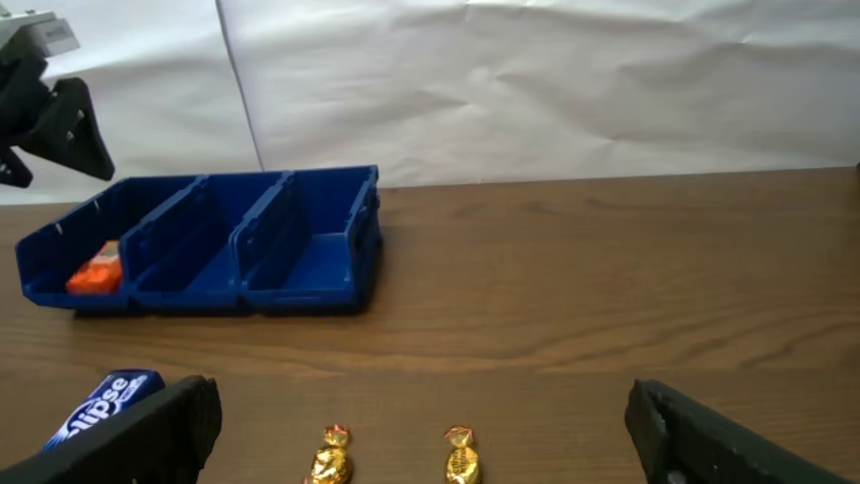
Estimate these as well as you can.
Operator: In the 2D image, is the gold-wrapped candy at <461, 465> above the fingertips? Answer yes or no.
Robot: no
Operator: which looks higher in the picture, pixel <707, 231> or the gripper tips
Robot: pixel <707, 231>
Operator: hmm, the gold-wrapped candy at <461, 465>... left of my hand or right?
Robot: right
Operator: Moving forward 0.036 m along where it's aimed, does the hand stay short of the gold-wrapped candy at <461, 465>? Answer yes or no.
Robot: yes
